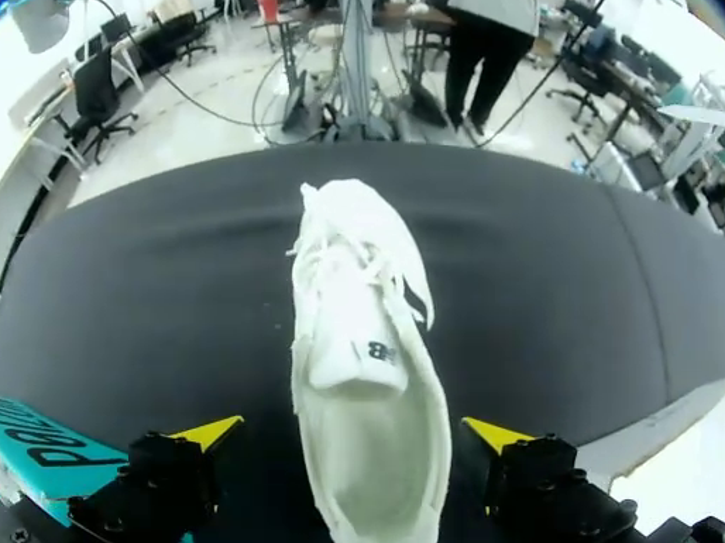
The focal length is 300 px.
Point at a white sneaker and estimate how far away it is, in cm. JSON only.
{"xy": [368, 395], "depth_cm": 13.6}
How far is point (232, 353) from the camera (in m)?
0.247
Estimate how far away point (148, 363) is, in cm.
24.4
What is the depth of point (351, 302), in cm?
15.2
